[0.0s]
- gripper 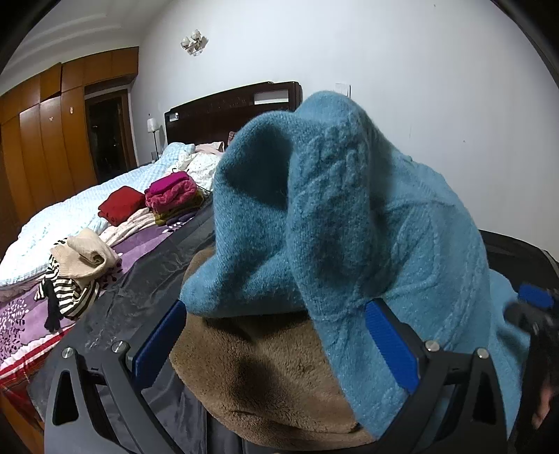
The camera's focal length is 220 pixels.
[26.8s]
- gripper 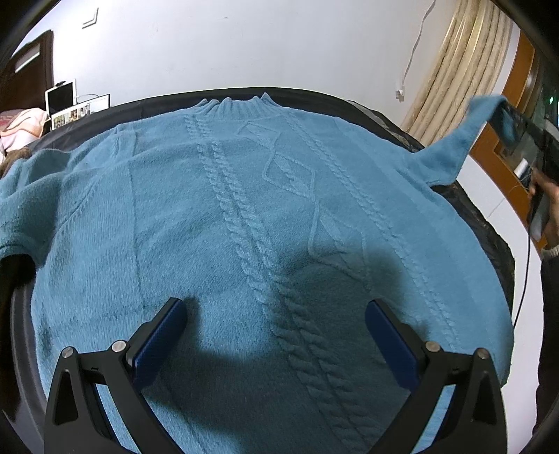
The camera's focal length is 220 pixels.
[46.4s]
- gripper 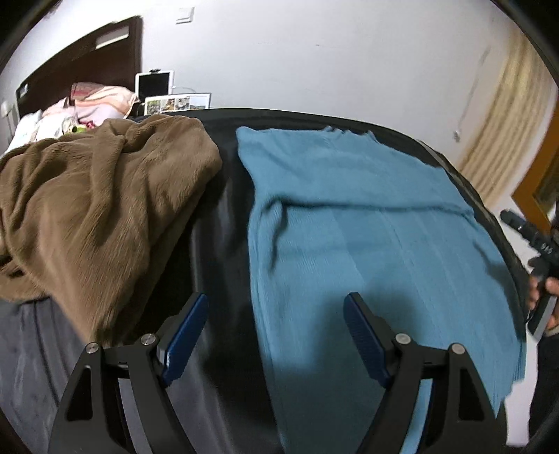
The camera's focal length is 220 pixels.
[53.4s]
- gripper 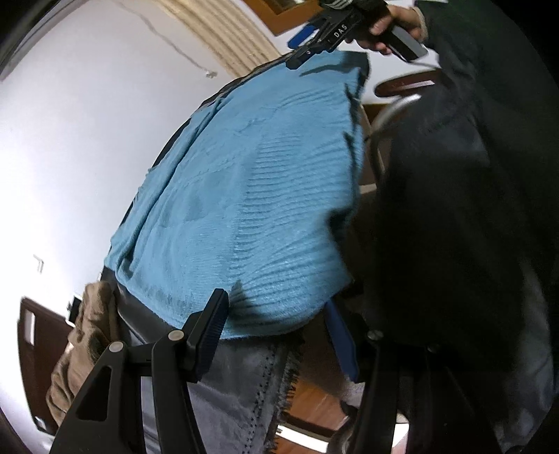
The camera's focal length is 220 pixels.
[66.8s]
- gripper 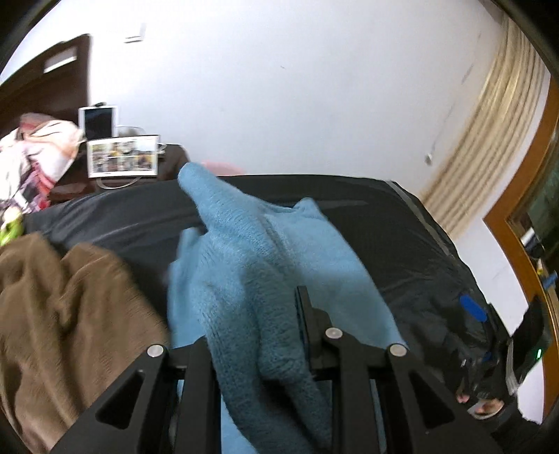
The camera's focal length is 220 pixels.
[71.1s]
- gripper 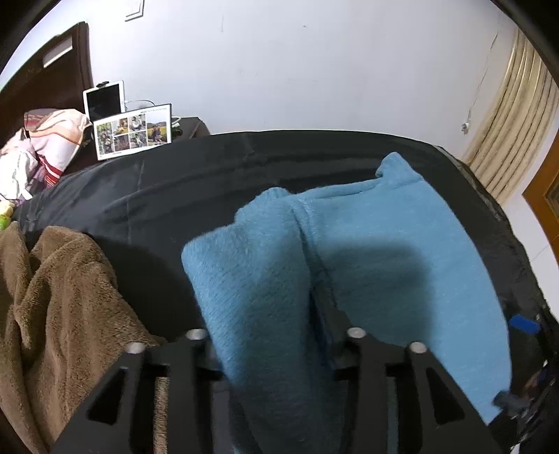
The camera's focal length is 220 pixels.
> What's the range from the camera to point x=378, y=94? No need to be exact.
around 66 centimeters
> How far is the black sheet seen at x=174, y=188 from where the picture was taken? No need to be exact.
around 20 centimeters
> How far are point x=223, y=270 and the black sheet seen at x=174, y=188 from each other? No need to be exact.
around 15 centimeters
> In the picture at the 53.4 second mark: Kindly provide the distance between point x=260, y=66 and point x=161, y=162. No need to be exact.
around 43 centimeters
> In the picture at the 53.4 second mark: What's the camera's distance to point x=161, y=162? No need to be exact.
around 50 centimeters
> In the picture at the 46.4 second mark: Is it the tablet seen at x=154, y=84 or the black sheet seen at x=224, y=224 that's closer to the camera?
the black sheet
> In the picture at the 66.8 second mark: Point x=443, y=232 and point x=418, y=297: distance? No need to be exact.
around 37 centimeters
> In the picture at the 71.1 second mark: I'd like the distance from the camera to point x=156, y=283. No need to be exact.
around 14 centimeters
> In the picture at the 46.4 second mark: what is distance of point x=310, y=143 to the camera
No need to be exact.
around 32 centimeters
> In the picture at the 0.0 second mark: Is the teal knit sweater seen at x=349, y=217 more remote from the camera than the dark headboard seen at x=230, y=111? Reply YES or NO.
NO
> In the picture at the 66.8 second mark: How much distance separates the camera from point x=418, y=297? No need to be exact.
around 33 centimeters
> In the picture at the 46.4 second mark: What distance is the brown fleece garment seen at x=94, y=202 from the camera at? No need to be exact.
around 11 centimeters
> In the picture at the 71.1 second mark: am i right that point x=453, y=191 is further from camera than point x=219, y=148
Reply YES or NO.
YES
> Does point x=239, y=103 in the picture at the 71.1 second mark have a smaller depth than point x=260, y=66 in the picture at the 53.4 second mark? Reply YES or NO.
NO
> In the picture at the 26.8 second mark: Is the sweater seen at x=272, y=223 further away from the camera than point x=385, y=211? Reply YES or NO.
NO
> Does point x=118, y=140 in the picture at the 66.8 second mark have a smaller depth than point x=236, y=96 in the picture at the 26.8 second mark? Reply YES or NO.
NO
